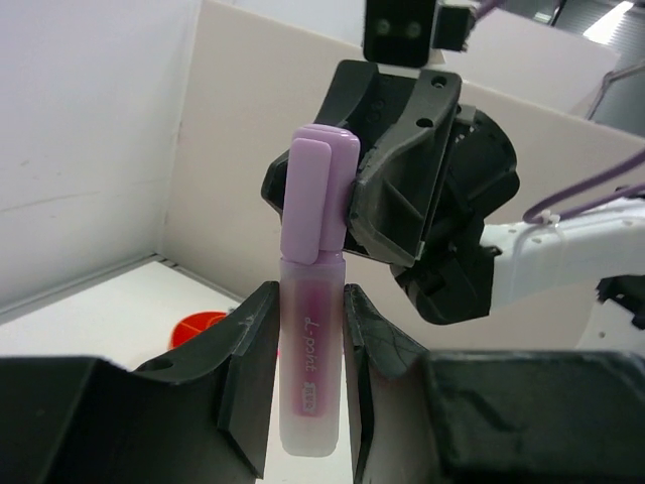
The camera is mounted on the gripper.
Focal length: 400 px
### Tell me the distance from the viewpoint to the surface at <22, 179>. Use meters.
The depth at the surface at <22, 179> is 0.575 m.

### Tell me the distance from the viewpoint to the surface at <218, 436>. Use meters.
The depth at the surface at <218, 436> is 0.066 m.

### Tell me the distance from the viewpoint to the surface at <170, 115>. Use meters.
The depth at the surface at <170, 115> is 0.813 m.

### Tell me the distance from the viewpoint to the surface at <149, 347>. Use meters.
The depth at the surface at <149, 347> is 0.616 m.

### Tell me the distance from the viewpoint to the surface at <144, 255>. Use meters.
The depth at the surface at <144, 255> is 0.917 m.

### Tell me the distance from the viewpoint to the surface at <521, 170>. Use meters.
The depth at the surface at <521, 170> is 0.667 m.

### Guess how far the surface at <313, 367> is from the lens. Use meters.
Measured from the camera, the surface at <313, 367> is 0.145 m away.

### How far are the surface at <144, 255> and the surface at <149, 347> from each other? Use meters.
The real-world distance between the surface at <144, 255> and the surface at <149, 347> is approximately 0.361 m.

